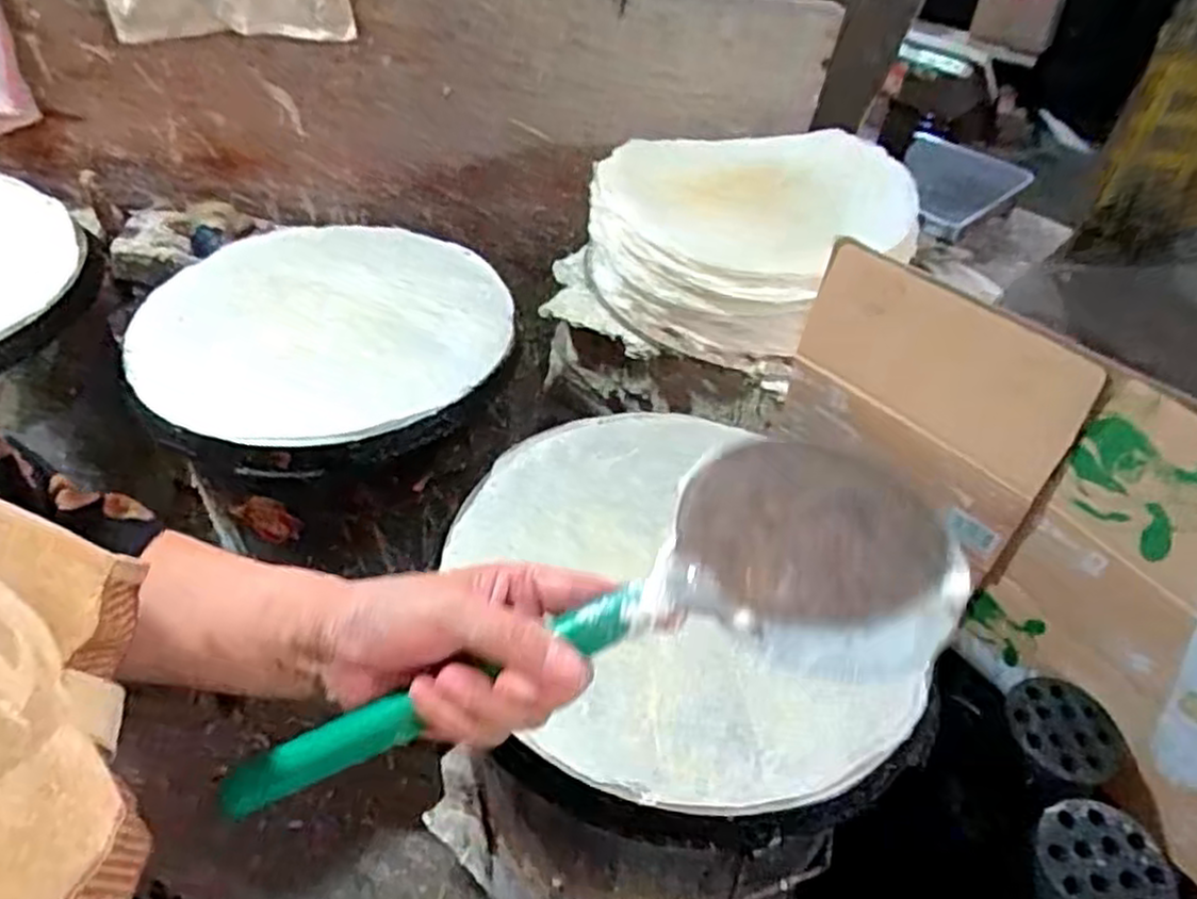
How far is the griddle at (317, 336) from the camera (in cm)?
81.3
